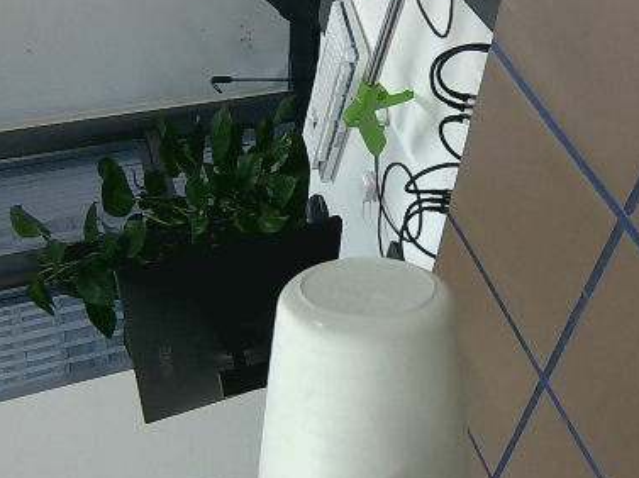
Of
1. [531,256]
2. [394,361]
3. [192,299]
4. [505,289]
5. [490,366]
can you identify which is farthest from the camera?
[192,299]

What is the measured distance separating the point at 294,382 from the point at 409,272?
0.056 meters

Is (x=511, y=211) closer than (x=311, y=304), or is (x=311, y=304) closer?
(x=311, y=304)

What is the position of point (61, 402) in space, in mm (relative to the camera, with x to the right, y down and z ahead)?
(-866, 553, 2802)

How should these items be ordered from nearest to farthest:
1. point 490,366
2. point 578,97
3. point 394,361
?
point 394,361, point 578,97, point 490,366

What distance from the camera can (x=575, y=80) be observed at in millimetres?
623

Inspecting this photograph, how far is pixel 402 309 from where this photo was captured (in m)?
0.260

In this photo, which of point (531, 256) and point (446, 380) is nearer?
point (446, 380)

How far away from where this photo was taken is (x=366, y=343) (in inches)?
9.89

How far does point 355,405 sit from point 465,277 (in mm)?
685

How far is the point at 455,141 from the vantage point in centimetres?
98.8

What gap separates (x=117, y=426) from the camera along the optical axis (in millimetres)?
2738

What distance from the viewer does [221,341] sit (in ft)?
4.154

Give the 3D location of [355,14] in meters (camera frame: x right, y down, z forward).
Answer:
(0.058, -0.368, 1.285)

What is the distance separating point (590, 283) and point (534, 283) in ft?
0.315

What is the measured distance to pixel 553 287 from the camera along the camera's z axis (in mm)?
727

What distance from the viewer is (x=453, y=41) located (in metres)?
0.987

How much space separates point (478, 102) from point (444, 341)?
0.574 meters

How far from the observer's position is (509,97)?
0.731 meters

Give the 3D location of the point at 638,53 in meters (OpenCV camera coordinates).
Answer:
(0.228, -0.133, 0.542)

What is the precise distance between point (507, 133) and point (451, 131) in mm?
247

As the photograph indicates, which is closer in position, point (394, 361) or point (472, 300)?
point (394, 361)

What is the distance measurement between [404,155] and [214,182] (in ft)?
6.626
